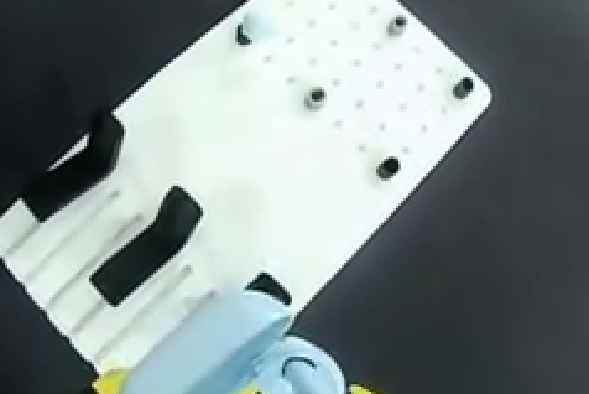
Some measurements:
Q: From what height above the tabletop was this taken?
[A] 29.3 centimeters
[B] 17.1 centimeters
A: A
